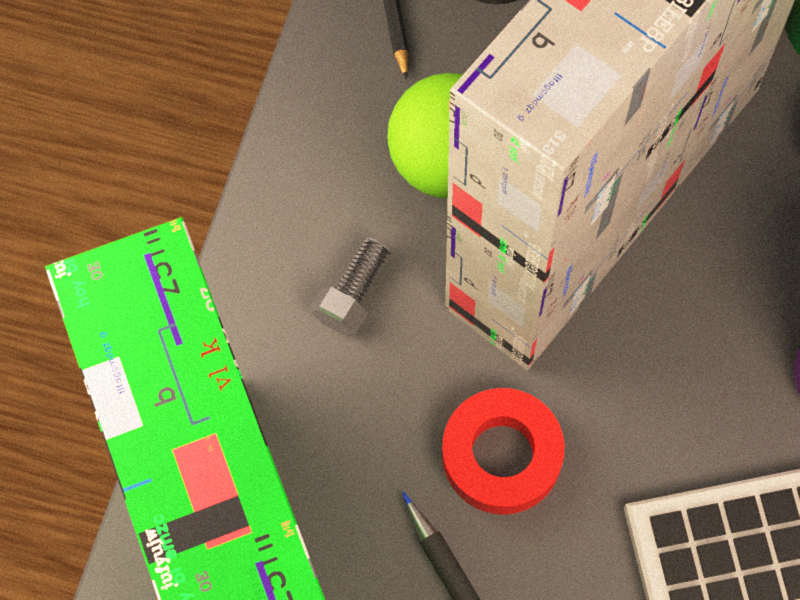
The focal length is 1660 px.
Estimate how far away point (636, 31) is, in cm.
65.0
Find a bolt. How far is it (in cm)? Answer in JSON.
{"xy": [350, 290], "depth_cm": 87.1}
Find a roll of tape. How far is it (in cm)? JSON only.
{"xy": [518, 418], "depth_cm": 84.7}
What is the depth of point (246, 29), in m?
1.741
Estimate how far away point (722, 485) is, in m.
0.840
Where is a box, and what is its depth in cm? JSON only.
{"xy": [584, 146], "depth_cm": 63.5}
